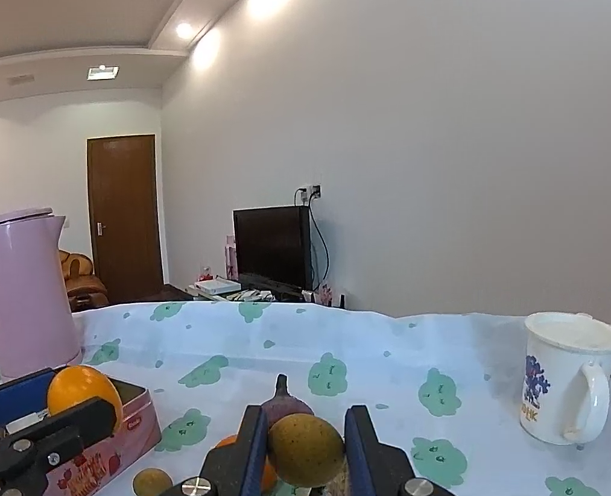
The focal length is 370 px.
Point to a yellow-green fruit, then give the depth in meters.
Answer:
(306, 450), 0.103 meters

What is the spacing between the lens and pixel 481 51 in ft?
3.77

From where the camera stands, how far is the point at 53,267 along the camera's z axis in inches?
16.38

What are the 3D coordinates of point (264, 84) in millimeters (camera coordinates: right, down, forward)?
(-267, -1115, 2322)

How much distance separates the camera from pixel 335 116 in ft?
5.97

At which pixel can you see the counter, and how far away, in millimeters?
[520, 478], 197 millimeters

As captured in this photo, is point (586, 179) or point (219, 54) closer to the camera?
point (586, 179)

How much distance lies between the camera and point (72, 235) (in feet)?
12.25

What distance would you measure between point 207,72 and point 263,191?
5.161ft

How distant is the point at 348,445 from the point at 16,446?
11.3 cm

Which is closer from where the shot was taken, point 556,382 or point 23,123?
point 556,382

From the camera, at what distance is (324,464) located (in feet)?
0.34

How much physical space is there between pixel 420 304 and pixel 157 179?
12.536 feet

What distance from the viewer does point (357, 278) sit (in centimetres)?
177.1

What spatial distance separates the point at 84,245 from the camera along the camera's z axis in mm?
3821

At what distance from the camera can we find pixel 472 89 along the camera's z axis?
1.21 meters

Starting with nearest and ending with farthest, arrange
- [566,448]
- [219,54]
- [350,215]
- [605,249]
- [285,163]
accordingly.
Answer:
[566,448] < [605,249] < [350,215] < [285,163] < [219,54]

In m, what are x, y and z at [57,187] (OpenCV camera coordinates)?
(-2.858, -0.858, 3.611)

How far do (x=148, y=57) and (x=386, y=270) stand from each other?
11.318 feet
